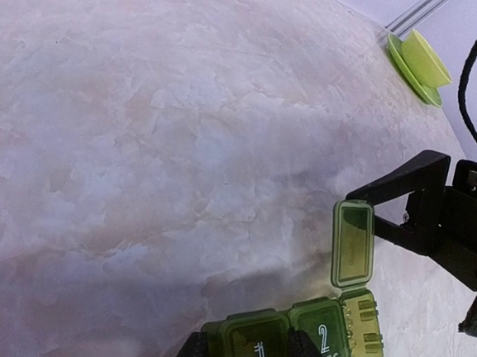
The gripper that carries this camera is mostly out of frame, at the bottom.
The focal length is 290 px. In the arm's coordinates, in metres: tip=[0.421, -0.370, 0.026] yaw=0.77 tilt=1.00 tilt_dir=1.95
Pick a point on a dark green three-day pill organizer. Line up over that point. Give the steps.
Dark green three-day pill organizer: at (247, 343)
Going straight down, the gripper lands at: (247, 343)
Offset right in the image ~ -0.004 m
Offset up in the image ~ 0.000 m
Image right, in the arm's axes = (cos(yaw), sin(yaw)) = (cos(0.77), sin(0.77)) = (0.718, 0.696)
Image up, in the arm's axes = (-sin(yaw), cos(yaw)) = (-0.696, 0.718)
Move = offset right * image right + offset up * image up = -0.004 * (0.718, 0.696) + 0.000 * (-0.696, 0.718) = (-0.003, -0.003) m
New position = tip + move = (0.421, -0.370) + (-0.003, -0.003) = (0.418, -0.373) m
Length of the move = sqrt((-0.003)**2 + (-0.003)**2) = 0.004 m
Lined up before the move (within 0.02 m)? 0.004 < 0.02, so yes
